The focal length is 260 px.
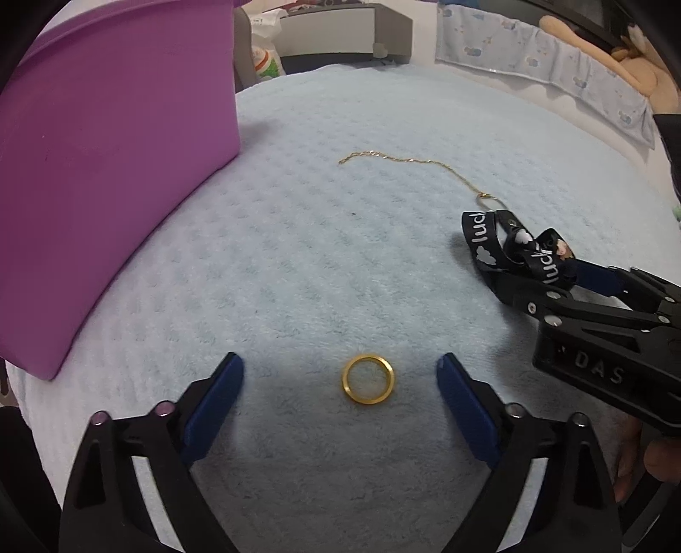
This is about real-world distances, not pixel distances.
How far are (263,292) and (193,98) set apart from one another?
17.3cm

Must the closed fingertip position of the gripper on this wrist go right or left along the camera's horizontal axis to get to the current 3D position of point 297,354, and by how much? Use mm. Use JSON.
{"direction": "left", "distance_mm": 19}

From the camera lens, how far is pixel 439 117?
0.313m

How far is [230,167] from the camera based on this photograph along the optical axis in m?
0.221

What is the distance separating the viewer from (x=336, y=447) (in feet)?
0.284

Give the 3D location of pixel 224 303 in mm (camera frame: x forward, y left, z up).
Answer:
(127, 61, -10)

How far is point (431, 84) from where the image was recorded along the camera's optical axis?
52.2 centimetres

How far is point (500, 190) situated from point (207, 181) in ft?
0.888

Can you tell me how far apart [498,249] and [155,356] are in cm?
19.2

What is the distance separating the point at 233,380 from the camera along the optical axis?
96mm

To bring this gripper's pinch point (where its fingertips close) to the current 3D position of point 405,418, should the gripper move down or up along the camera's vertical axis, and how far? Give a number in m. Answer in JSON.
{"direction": "down", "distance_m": 0.019}

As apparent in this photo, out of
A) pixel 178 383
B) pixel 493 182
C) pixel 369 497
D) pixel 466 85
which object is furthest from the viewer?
pixel 466 85

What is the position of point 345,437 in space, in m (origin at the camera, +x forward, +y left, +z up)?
(0.089, -0.002, -0.059)

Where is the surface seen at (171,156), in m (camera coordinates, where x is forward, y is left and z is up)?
(0.154, 0.132, 0.100)

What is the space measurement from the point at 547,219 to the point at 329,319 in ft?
0.685

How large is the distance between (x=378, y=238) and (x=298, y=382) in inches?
3.69

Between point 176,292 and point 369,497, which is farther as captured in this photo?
point 176,292

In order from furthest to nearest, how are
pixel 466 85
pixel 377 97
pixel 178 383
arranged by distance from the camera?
1. pixel 466 85
2. pixel 377 97
3. pixel 178 383

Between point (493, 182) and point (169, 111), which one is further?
point (493, 182)

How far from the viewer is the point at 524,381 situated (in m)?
0.097

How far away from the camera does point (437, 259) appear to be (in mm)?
142

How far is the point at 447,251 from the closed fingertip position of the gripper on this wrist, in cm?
8.5

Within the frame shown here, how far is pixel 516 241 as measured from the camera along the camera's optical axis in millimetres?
128

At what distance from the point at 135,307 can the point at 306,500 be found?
0.468 ft

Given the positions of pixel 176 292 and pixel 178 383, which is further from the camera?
pixel 176 292

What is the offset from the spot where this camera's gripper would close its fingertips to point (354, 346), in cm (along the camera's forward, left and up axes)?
(-1.8, -0.6, 0.8)

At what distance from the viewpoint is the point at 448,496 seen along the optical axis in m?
0.071
